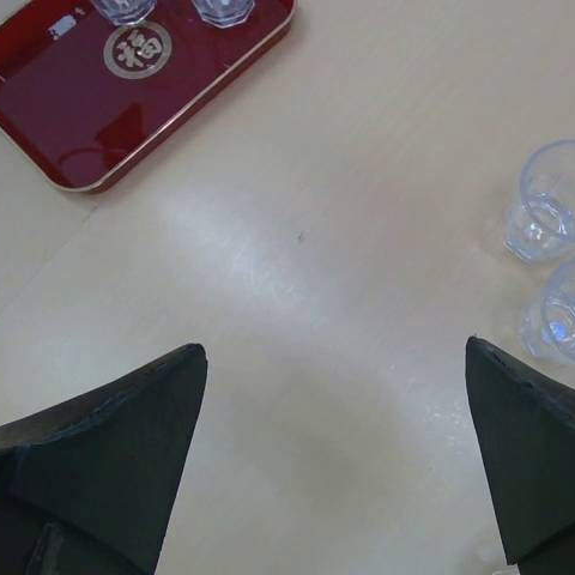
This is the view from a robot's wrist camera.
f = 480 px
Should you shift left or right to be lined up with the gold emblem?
left
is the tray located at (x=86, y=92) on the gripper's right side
no
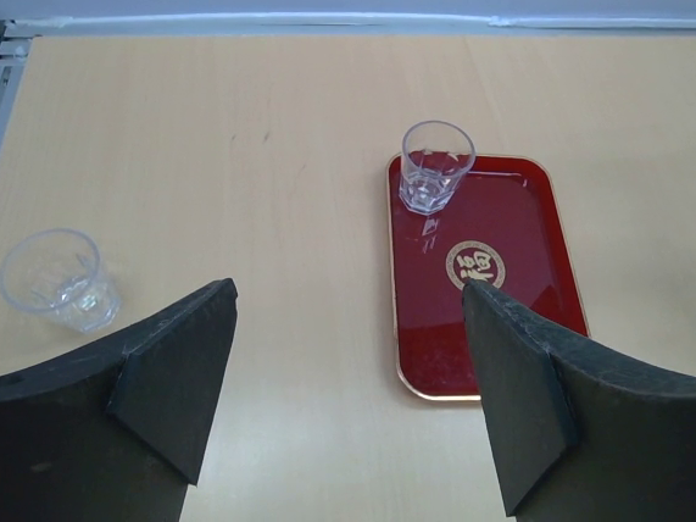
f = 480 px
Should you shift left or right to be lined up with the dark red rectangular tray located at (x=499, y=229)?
right
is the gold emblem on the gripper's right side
yes
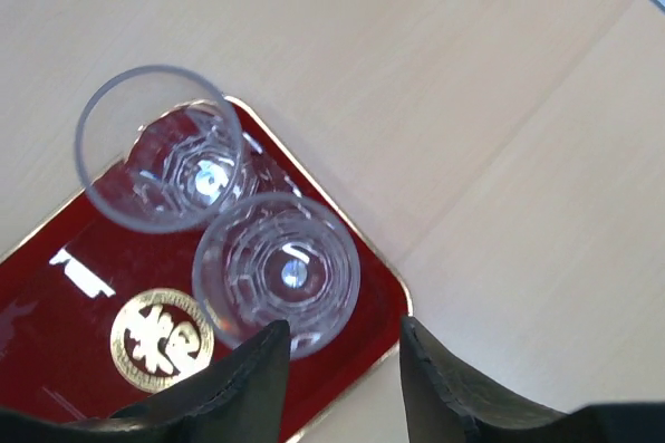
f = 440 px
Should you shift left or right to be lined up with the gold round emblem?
left
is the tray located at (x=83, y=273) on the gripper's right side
no
